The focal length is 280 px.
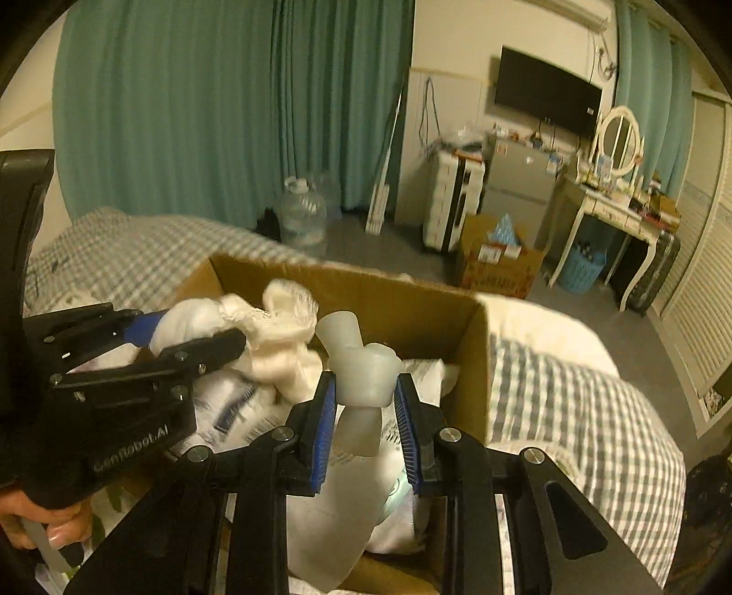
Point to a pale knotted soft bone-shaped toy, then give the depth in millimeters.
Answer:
(361, 366), 112 millimeters

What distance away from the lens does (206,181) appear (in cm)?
120.7

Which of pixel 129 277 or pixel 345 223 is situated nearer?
pixel 129 277

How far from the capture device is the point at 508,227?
4.040 ft

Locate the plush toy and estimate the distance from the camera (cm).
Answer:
[266,338], 14.8 cm

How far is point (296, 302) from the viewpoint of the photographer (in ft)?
0.536

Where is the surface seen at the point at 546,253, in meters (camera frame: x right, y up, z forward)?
(1.290, 0.377, 1.683)

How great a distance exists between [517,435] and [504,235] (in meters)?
1.250

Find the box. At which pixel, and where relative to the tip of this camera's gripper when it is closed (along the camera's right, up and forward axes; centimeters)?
(465,361), offset (7.0, -0.2, 5.9)

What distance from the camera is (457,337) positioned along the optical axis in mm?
208

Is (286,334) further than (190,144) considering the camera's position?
No

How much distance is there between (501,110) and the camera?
1.288 meters

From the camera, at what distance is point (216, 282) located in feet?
0.694

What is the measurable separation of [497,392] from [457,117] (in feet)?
5.886

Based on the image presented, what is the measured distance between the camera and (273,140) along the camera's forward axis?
5.528 ft

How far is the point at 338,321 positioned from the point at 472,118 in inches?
73.25

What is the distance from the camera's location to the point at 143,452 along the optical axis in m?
0.056

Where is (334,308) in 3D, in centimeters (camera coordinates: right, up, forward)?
(-2.3, -0.2, 21.5)

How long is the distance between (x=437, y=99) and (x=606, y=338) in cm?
179.6
